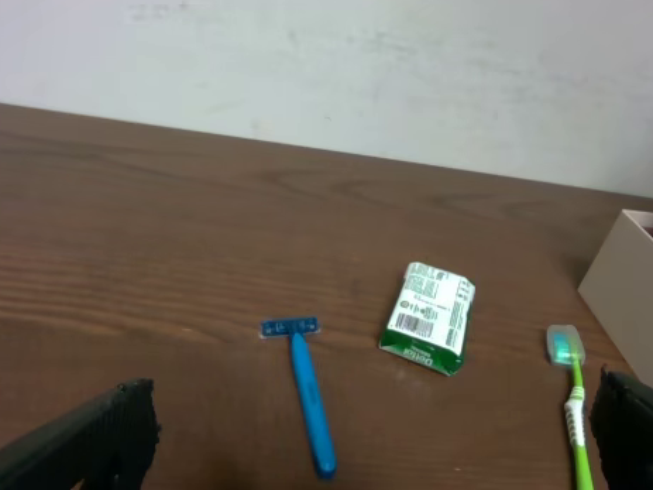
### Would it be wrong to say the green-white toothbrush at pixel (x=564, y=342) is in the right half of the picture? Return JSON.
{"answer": "no"}

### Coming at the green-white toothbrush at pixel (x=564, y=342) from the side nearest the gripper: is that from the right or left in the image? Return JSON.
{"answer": "left"}

